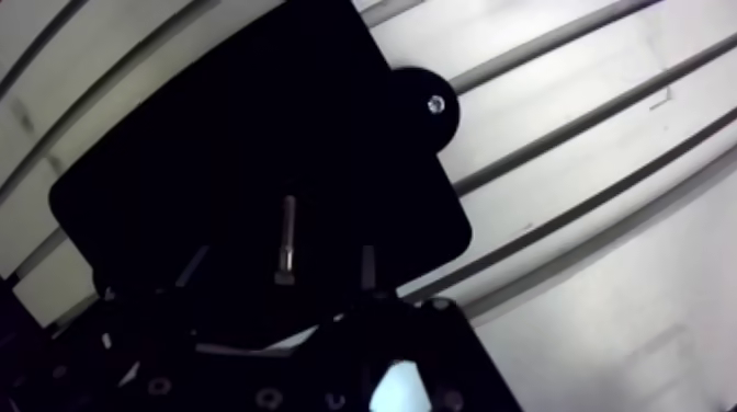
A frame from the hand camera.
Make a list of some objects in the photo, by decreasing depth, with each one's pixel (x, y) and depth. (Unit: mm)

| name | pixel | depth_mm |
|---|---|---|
| metal bolt | [284, 275] | 213 |
| black plastic plate | [285, 151] | 196 |
| metal bolt | [435, 104] | 190 |
| metal bolt | [367, 269] | 154 |
| metal bolt | [159, 386] | 81 |

